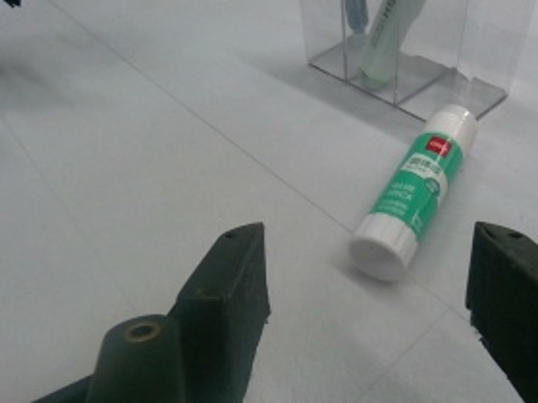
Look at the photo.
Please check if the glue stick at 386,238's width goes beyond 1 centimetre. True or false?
True.
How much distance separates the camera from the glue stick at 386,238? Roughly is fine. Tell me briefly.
Close to 16 centimetres.
